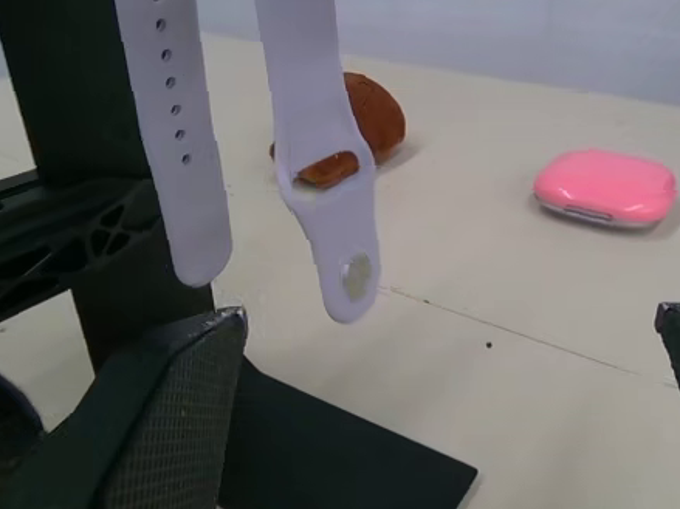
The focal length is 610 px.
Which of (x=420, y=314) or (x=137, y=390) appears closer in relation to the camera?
(x=137, y=390)

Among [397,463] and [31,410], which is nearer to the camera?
[31,410]

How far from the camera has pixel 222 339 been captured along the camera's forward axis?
9.0cm

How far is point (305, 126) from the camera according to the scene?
0.139m

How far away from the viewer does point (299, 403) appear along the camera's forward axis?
22.7 centimetres

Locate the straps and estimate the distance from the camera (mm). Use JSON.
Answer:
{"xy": [312, 95], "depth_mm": 136}

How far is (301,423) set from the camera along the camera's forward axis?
0.218 m

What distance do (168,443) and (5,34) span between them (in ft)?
0.368

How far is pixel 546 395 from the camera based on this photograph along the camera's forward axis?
229 mm

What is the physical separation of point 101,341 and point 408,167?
0.282 m

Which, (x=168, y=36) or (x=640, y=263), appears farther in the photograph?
(x=640, y=263)

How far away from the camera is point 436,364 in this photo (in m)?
0.248

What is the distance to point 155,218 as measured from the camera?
7.04 inches

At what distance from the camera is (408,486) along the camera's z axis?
0.193 meters

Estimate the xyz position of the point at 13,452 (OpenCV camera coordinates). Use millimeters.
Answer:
(-65, 39, 126)

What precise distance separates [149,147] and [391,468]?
0.419 feet

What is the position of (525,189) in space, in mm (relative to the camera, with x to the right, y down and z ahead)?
(121, -42, 389)

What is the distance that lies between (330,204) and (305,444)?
9.8 centimetres
